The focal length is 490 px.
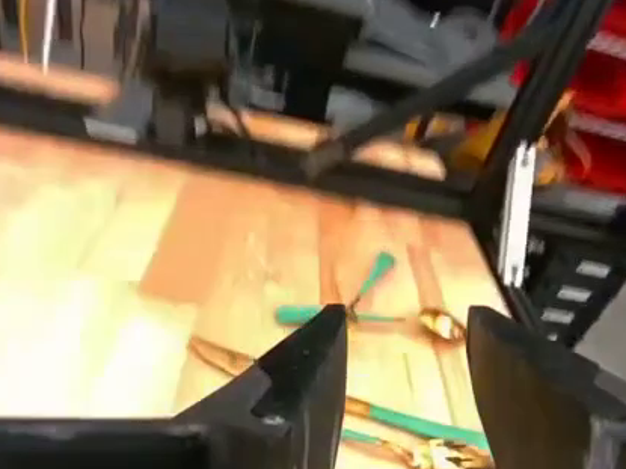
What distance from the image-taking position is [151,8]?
17.28 inches

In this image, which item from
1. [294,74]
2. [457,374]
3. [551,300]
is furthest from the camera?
[294,74]

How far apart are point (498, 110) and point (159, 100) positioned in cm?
60.0

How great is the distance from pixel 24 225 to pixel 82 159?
11.6cm

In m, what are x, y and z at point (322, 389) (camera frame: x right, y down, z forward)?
(0.002, 0.025, 0.078)

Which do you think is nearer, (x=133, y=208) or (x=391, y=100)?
(x=133, y=208)

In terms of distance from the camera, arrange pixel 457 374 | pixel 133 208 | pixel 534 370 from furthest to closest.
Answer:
pixel 133 208 → pixel 457 374 → pixel 534 370

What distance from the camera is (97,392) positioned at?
29.8cm

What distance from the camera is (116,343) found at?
0.33 meters

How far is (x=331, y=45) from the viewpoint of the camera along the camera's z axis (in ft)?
2.72

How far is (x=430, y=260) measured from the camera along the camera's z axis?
498 mm

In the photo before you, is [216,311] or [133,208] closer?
[216,311]

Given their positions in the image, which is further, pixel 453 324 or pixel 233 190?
pixel 233 190

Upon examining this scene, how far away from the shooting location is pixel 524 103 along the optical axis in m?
0.49

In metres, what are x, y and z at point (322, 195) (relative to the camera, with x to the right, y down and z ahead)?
(0.011, -0.044, 0.553)

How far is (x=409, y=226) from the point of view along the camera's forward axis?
54.3 centimetres

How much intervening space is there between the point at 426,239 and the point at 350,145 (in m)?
0.13

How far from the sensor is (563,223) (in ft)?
2.00

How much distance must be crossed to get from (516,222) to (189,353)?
1.212 ft

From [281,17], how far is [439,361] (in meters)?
0.63

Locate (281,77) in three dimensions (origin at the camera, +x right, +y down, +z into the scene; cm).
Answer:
(-5.3, -27.3, 86.1)

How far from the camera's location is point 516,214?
52.0cm

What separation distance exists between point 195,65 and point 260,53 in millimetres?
400
